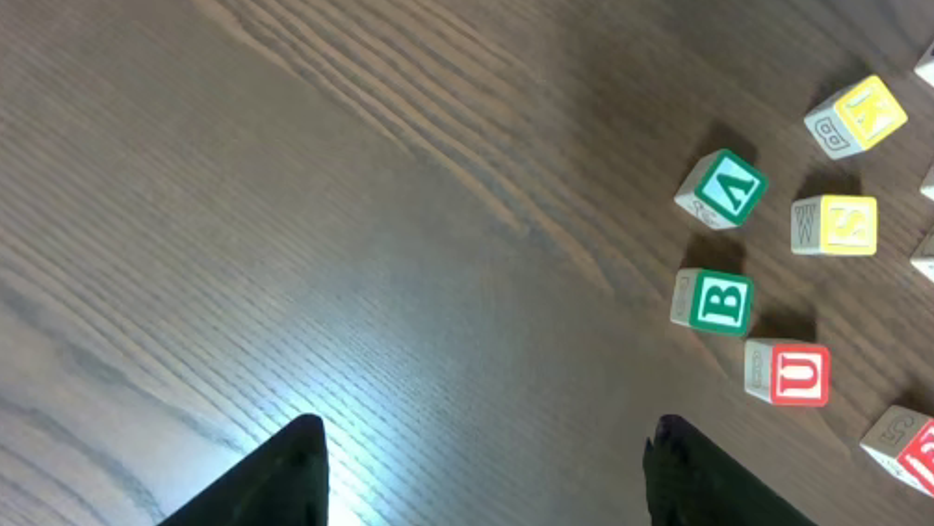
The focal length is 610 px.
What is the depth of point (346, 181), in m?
0.34
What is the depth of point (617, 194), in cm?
33.9
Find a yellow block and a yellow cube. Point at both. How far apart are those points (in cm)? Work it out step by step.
Yellow block: at (869, 108), depth ~ 31.3 cm
Yellow cube: at (836, 220), depth ~ 31.0 cm
Difference across the image ~ 6.2 cm
Depth difference = 31.3 - 31.0 = 0.3 cm
Total distance = sqrt(difference across the image**2 + depth difference**2) = sqrt(6.2**2 + 0.3**2) = 6.2 cm
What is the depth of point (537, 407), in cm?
33.2
